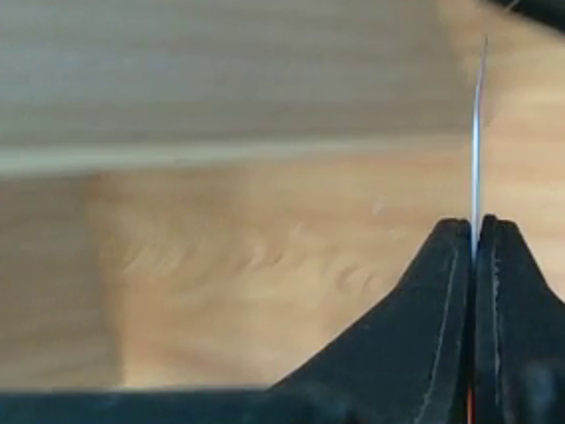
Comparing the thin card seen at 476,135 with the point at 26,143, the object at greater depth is the thin card seen at 476,135.
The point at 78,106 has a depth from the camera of 238 mm.
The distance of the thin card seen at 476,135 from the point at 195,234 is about 237 mm.
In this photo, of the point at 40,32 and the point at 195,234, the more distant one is the point at 195,234.
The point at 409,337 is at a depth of 94 mm.
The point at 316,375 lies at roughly 87 mm from the camera.
